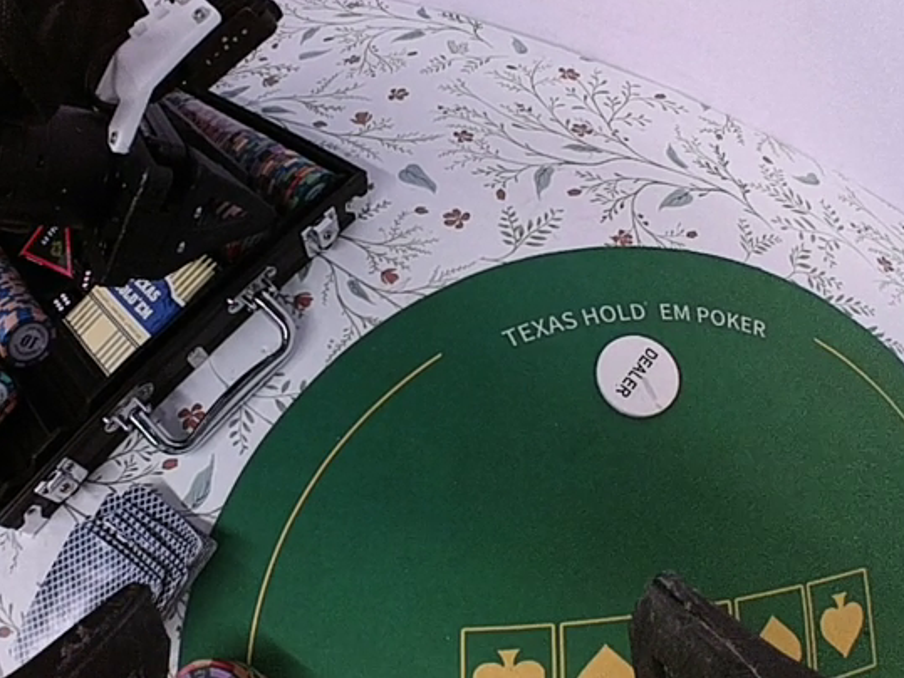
**Asked to hand over the left-hand one of the two as seen in the picture, which would you give, the metal latch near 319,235 or the white dealer disc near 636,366?**
the metal latch

**If the robot grabbed the white dealer disc when it meant to grab the metal latch, did it err to the right or left?**
right

**Is the left half of the image free of the part of the black case near 56,430?**
no

